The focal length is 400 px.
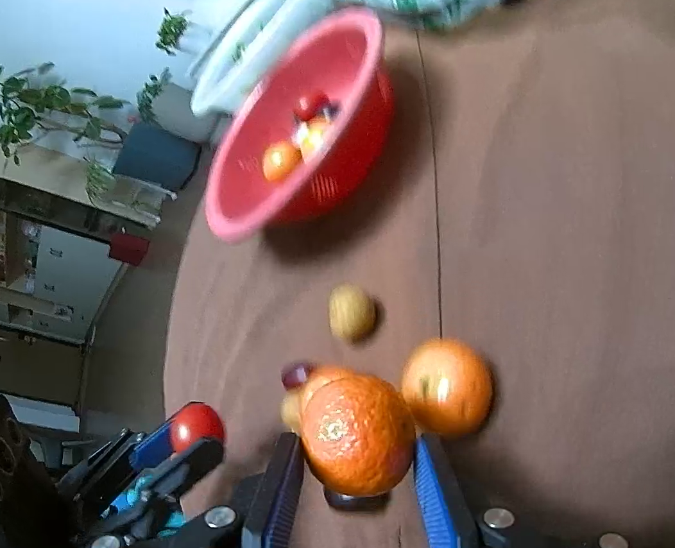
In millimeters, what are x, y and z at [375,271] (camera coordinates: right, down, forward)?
(21, -1, 220)

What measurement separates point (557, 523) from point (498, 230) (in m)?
0.128

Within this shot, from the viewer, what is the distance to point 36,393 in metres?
3.739

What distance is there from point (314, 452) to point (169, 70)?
8.234 feet

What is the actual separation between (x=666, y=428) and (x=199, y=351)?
37.1cm

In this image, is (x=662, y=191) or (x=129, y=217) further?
(x=129, y=217)

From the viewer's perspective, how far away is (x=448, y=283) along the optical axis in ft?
0.593

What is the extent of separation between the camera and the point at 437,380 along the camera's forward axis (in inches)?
5.45

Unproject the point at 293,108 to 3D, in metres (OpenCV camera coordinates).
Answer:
(-0.041, -0.154, 0.338)

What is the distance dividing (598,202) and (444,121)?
0.367ft

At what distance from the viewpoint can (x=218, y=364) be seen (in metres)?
0.326

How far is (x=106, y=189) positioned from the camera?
2556 mm

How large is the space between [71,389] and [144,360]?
3097mm

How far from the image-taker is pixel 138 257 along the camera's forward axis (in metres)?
2.994

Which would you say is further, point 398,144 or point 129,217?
point 129,217

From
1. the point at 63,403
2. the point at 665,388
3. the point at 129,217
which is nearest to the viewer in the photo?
the point at 665,388

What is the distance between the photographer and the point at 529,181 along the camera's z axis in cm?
16.4

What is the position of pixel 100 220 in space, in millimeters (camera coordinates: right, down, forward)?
(-1997, -535, 2891)

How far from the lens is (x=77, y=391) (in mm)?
4154

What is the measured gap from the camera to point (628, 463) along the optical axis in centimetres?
9.4

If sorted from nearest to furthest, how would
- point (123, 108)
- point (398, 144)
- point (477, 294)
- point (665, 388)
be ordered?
point (665, 388), point (477, 294), point (398, 144), point (123, 108)

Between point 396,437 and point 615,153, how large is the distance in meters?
0.149

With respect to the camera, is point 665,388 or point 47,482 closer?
point 665,388
